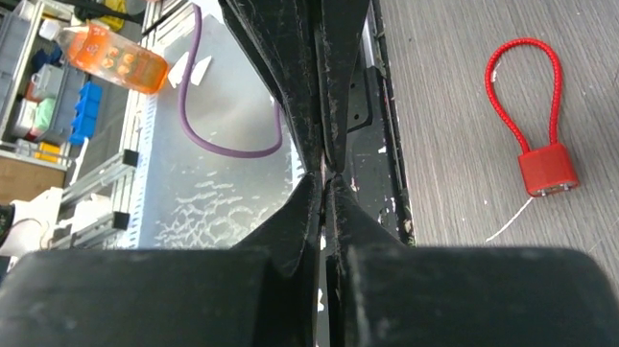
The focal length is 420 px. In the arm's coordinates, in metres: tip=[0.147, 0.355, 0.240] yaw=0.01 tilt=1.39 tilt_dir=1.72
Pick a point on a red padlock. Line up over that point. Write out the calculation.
Red padlock: at (546, 165)
Spot straight below the gripper: (505, 266)
Error right in the image ≈ 0.048 m
Error up in the image ≈ 0.063 m
Image right, in the arm's axes = (cos(yaw), sin(yaw)) = (cos(0.01), sin(0.01)) = (1.000, 0.010)
Image up, in the arm's axes = (-sin(yaw), cos(yaw)) = (-0.010, 1.000)
Move = error right * image right + error up * image up = 0.048 * (1.000, 0.010) + 0.063 * (-0.010, 1.000) = (0.047, 0.063) m
Target = tip + move = (0.147, 0.355) + (0.047, 0.063) = (0.194, 0.418) m
Length of the move = sqrt(0.047^2 + 0.063^2) = 0.079 m
Lined up to begin with (within 0.02 m)? 0.079 >= 0.02, so no
